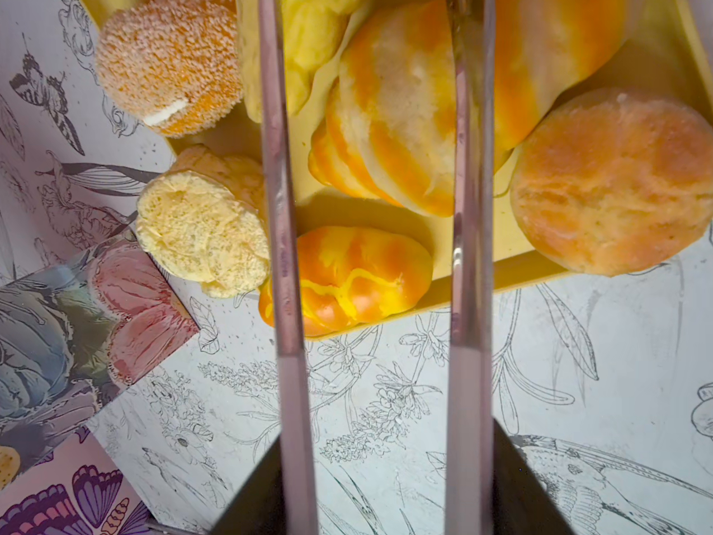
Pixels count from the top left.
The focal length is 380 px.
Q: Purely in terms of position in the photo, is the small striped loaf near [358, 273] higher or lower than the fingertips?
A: Higher.
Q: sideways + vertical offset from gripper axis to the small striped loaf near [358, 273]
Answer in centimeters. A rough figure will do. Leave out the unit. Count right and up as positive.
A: -2, -2
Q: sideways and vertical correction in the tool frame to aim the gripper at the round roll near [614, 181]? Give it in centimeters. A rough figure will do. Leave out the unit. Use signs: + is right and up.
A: 7, 4
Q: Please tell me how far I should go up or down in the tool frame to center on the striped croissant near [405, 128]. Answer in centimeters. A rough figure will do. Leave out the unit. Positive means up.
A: 6
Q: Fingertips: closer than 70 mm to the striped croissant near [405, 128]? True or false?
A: False.
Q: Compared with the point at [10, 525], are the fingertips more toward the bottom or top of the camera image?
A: Top.
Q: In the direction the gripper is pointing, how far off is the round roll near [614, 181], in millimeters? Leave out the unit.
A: 55
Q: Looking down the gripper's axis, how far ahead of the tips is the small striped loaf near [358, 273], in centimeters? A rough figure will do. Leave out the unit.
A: 11
